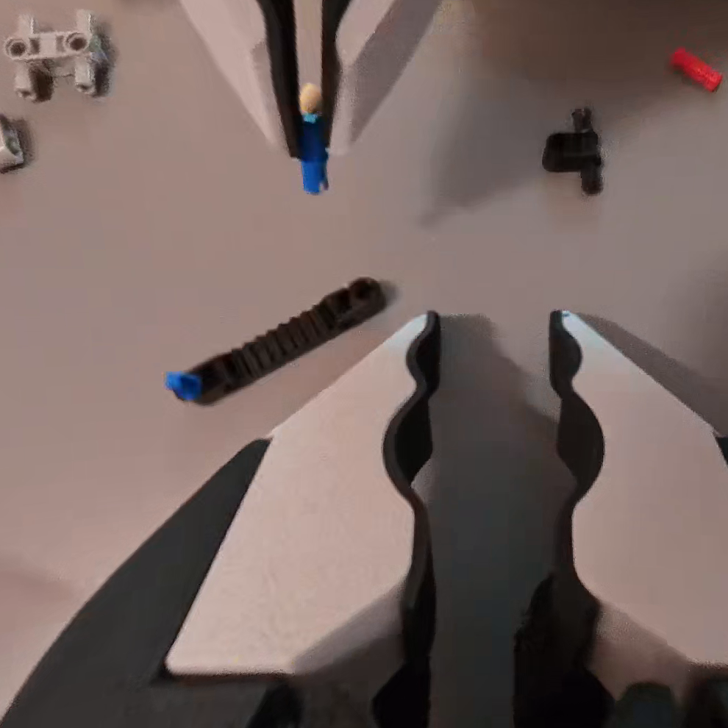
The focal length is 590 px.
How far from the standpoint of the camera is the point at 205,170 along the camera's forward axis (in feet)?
0.59

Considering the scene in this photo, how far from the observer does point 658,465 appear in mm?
80

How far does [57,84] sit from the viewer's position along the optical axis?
197 millimetres

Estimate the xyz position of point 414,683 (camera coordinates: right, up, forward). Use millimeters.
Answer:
(13, -74, 136)

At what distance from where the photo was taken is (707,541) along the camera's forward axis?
0.220 feet

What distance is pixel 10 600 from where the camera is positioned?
0.16 meters

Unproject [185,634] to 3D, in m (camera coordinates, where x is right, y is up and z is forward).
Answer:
(-0.018, -0.030, 0.071)

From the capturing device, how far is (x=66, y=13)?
20.2cm

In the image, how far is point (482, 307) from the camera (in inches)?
6.08

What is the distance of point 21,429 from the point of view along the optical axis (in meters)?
0.17

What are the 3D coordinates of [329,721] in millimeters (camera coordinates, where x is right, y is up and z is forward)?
(-2, -34, 58)

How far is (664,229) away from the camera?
0.487 feet
